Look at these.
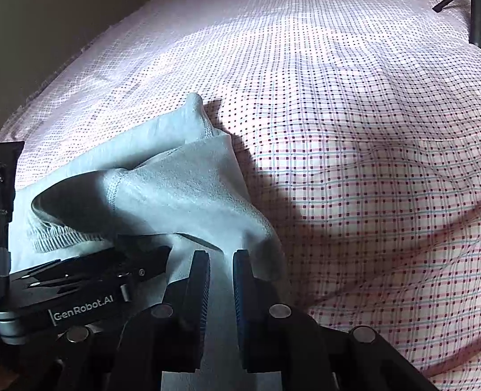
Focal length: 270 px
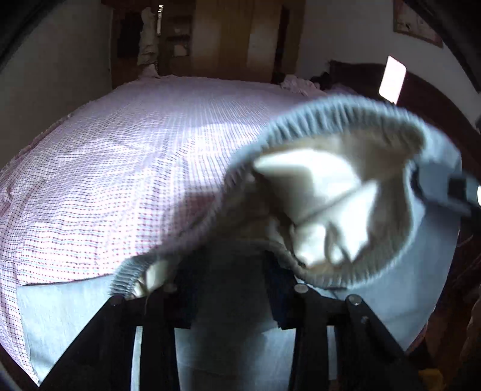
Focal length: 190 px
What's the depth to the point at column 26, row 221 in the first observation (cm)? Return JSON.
{"answer_cm": 28.2}

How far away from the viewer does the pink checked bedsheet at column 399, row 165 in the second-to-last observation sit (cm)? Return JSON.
{"answer_cm": 16.9}

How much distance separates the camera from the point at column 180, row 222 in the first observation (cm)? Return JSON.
{"answer_cm": 16.8}

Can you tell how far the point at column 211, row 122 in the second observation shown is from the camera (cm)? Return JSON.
{"answer_cm": 37.1}

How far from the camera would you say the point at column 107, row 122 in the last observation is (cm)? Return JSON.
{"answer_cm": 32.6}

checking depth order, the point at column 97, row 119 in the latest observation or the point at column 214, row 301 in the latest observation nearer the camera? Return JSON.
{"answer": "point at column 214, row 301 in the latest observation"}

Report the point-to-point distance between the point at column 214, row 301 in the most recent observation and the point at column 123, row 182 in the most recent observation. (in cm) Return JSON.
{"answer_cm": 17.2}

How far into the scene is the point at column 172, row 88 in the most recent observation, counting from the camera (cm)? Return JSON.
{"answer_cm": 69.1}

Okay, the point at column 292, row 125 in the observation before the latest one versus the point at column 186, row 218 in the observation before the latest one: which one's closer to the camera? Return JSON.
{"answer": "point at column 186, row 218 in the observation before the latest one"}

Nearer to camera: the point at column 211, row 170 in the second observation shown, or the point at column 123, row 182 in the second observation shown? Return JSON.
{"answer": "point at column 123, row 182 in the second observation shown"}

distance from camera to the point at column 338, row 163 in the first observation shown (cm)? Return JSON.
{"answer_cm": 18.7}

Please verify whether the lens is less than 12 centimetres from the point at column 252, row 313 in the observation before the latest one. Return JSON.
{"answer": true}

